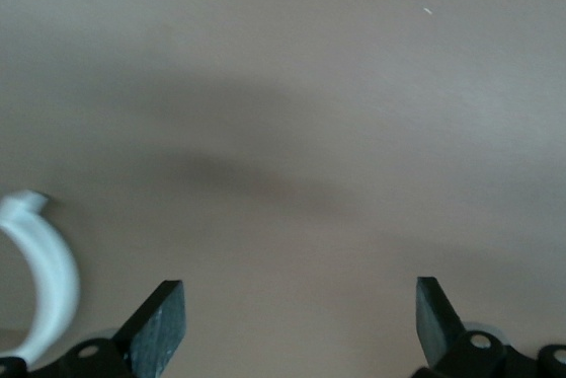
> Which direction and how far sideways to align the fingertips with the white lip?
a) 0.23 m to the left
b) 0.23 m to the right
a) 0.23 m to the left
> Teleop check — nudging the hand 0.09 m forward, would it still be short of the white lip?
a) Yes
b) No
a) Yes
